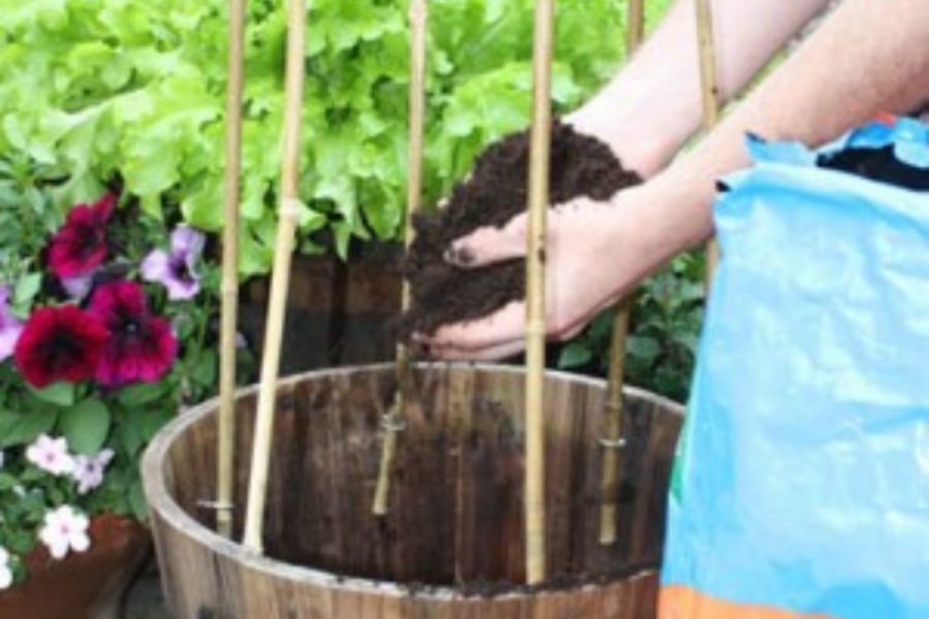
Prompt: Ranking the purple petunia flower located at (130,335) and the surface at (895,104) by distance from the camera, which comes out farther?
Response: purple petunia flower located at (130,335)

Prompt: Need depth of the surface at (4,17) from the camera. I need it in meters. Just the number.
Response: 2.03

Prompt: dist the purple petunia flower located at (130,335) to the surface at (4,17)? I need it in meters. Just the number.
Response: 0.31

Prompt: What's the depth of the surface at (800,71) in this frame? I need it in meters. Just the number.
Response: 1.40

